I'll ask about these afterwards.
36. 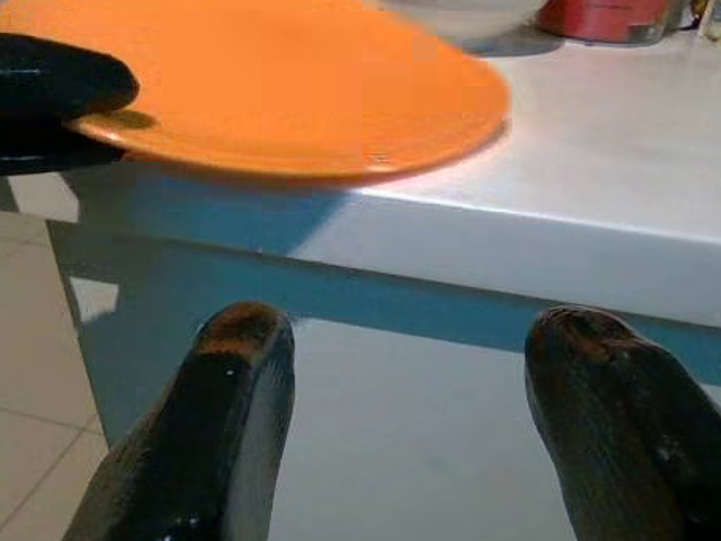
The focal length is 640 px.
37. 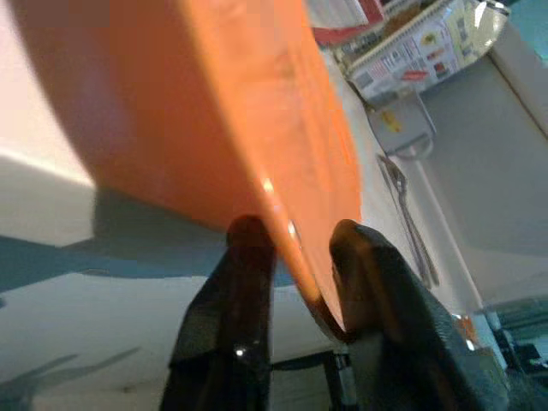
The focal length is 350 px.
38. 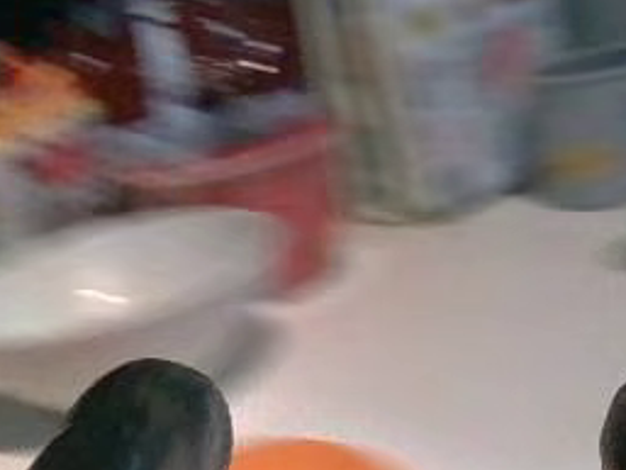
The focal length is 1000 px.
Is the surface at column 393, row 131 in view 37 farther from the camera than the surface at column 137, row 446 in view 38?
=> yes
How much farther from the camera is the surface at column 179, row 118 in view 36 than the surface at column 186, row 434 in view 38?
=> 15.3 centimetres
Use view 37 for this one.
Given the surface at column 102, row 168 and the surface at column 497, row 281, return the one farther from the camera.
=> the surface at column 497, row 281
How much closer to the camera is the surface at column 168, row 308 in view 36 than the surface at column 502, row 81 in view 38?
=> 28.5 centimetres
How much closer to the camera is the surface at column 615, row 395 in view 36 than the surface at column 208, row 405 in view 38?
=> 2.3 centimetres
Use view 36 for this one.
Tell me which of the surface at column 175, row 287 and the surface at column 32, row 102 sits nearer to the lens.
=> the surface at column 32, row 102
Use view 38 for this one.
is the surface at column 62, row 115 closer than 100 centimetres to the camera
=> yes
